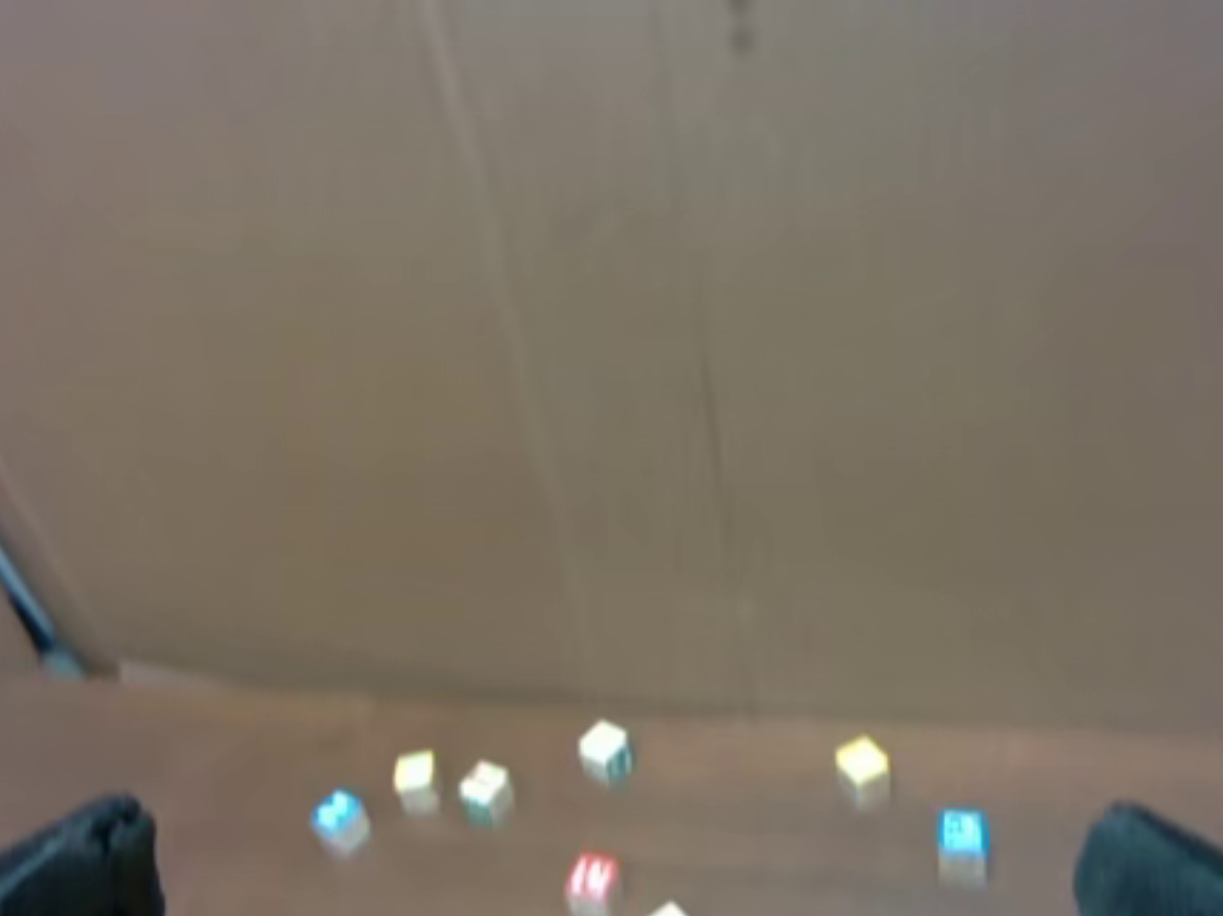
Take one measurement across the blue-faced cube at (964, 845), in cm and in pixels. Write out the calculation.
True size ≈ 4.9 cm
Edge pixels: (964, 809), (964, 883)
Size in the image = 883 - 809 = 74 px
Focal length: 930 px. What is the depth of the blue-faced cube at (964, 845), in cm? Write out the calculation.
Distance from the camera = focal length × true size / size in the image = 930 × 4.9 / 74 = 61.6 cm
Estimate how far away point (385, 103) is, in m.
0.616
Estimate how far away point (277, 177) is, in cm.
67.5
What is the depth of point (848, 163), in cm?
54.6
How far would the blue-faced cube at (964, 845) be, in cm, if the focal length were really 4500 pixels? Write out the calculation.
Distance from the camera = focal length × true size / size in the image = 4500 × 4.9 / 74 = 298.0 cm
